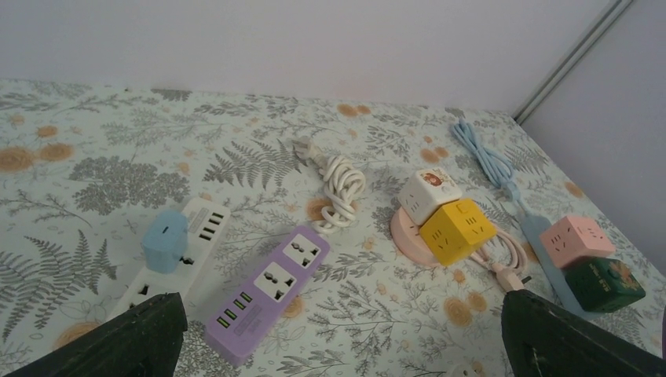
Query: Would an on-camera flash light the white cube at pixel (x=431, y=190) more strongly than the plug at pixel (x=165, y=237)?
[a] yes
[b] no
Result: b
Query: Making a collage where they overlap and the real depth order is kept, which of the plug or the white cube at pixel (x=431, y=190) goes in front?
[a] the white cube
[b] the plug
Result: b
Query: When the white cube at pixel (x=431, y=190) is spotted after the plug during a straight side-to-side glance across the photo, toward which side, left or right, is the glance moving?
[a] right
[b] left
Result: a
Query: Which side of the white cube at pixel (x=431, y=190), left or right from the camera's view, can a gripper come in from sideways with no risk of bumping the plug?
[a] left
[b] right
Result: b
